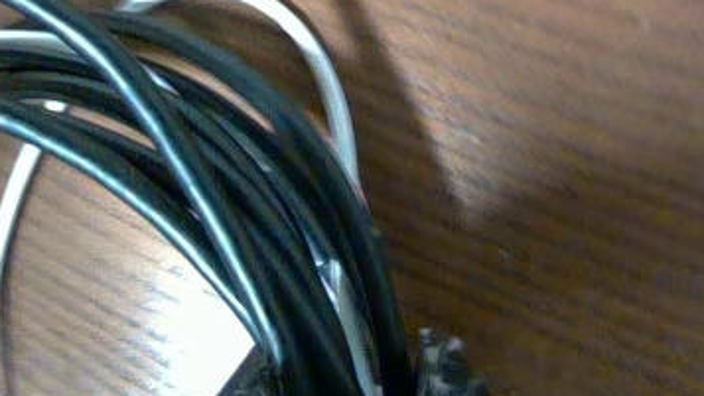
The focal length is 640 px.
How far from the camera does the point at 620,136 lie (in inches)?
3.99

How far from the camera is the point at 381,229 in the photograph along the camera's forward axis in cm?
11.2

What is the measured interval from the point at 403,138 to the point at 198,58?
0.037 meters

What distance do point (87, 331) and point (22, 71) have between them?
0.175ft

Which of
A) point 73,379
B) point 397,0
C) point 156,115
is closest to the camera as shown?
point 156,115

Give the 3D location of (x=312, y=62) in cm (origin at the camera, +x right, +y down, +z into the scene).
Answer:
(-0.7, -2.4, 11.2)

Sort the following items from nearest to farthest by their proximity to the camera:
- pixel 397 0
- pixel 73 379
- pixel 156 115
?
pixel 156 115, pixel 397 0, pixel 73 379

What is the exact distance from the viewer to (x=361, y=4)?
0.111m

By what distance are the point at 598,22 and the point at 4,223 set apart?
0.393ft

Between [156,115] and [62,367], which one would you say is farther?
[62,367]

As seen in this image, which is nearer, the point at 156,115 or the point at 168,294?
the point at 156,115

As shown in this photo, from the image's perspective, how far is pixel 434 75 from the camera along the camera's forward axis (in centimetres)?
10.8

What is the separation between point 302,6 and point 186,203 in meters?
0.044

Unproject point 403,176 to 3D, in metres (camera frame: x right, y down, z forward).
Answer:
(0.009, -0.004, 0.111)

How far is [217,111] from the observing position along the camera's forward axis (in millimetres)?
99

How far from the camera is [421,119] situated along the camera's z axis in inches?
4.31

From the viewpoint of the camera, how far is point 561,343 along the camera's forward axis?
0.105 meters

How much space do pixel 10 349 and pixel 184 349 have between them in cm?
4.1

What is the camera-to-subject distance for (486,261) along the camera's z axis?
0.108 meters

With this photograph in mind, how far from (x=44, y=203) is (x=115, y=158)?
0.160ft

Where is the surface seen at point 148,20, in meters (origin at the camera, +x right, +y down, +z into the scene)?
(-0.036, -0.031, 0.110)

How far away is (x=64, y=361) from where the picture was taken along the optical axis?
0.131m

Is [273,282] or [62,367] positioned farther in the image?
[62,367]
